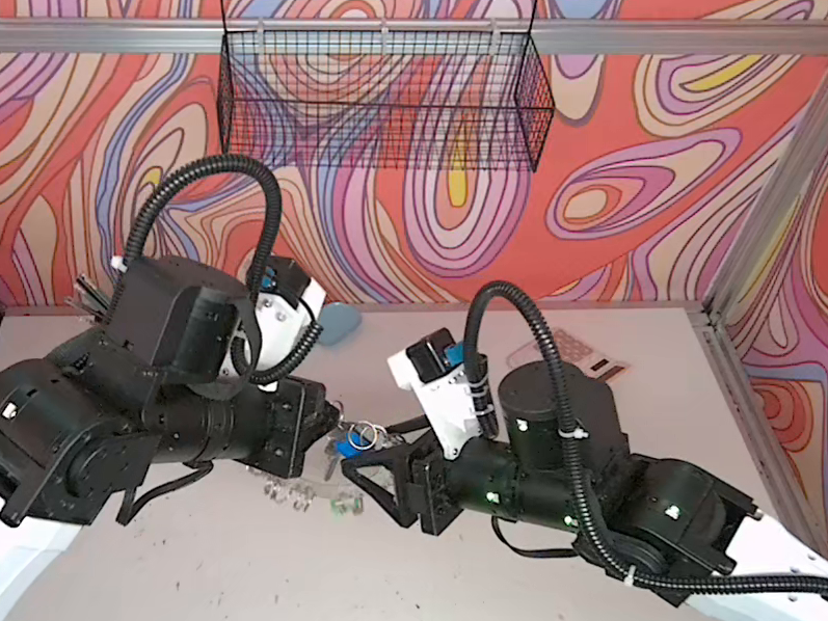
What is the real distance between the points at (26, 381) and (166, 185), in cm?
12.8
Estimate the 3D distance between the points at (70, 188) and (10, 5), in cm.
26.2
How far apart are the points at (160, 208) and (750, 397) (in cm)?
108.7
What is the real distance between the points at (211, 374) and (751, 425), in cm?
96.9
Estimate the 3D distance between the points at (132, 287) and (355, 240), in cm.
80.8
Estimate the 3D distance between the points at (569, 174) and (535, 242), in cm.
12.3
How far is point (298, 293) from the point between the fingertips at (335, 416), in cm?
11.8
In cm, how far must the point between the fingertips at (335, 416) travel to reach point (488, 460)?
12.7
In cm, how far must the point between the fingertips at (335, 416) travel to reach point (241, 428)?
13.0
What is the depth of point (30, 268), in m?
1.214
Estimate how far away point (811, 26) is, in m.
0.938
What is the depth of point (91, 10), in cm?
92.7
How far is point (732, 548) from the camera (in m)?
0.466
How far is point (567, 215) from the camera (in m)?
1.166
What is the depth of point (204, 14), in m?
0.929
